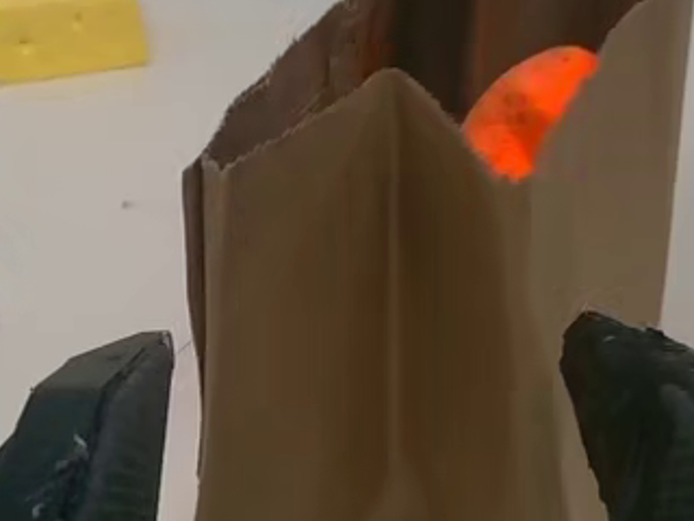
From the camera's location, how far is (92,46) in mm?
529

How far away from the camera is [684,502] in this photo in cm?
7.4

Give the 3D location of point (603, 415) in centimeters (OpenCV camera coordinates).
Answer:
(2.7, 1.7, 9.1)

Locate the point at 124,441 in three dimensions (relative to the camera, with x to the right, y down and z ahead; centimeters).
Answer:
(-2.0, 1.6, 7.5)

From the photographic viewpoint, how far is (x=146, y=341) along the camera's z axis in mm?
97

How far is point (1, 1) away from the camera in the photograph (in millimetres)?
511

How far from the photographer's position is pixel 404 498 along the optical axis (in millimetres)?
157

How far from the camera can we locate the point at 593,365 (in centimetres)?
9.4

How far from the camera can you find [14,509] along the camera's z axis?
6.2 cm

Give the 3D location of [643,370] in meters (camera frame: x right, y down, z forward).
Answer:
(0.029, 0.011, 0.083)

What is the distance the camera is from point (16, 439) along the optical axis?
0.229 feet

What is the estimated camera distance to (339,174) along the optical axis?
0.117 m
